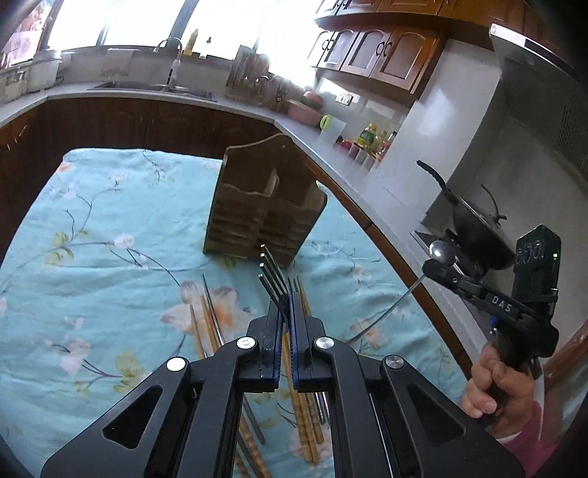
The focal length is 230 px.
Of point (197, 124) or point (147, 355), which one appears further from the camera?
point (197, 124)

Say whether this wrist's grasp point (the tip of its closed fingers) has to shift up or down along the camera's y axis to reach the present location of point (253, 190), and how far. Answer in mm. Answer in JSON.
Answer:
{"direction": "up", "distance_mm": 110}

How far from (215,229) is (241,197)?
0.198ft

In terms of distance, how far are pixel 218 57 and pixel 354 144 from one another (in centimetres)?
120.2

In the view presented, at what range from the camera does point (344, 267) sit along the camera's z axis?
1.405 feet

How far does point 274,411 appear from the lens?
190 millimetres

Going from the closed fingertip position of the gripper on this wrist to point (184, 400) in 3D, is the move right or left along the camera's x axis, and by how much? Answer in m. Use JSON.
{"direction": "left", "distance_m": 0.030}

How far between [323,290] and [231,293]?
0.503ft

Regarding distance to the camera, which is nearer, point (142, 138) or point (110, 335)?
point (110, 335)

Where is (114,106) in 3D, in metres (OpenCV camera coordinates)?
(-0.873, -0.697, 0.772)

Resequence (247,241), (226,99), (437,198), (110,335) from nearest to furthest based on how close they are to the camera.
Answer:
(110,335) → (247,241) → (437,198) → (226,99)

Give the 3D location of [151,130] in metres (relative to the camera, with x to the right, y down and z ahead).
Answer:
(-0.706, -0.599, 0.969)

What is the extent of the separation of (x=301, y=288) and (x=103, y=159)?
1.697 feet

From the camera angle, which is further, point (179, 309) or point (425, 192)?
point (425, 192)

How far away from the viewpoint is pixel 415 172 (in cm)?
79.3

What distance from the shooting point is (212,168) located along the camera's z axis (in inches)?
20.52

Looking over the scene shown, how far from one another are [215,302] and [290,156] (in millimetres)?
225

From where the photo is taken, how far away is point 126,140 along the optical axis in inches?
36.79

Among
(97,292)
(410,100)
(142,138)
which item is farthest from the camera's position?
(142,138)

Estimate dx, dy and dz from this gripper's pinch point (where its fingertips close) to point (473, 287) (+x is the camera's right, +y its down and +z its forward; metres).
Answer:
(0.163, 0.005, 0.009)

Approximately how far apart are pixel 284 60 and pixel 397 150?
139.3 cm

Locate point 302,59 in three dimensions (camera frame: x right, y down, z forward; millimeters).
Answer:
(164, -1511, 1433)

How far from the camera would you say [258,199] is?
279mm

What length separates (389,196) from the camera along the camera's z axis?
0.854 m

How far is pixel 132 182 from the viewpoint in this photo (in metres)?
0.367

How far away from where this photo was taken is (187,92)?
1139mm

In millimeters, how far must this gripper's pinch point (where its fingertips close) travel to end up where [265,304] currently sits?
177
